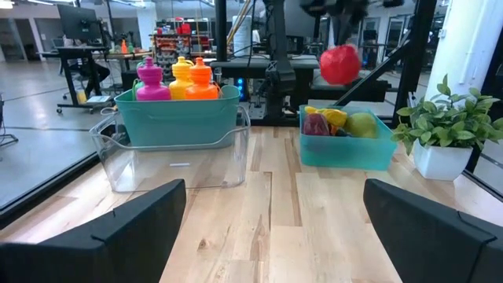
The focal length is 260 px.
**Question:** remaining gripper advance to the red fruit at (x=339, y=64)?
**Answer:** Something like 40.2 centimetres.

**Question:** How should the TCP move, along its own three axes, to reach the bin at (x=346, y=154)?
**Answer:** Shift 16.8 centimetres to the right, 13.3 centimetres down and 36.3 centimetres forward.

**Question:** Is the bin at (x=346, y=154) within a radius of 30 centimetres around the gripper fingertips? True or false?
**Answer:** False

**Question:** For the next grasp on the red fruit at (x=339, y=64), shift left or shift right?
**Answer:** From what I can see, right.

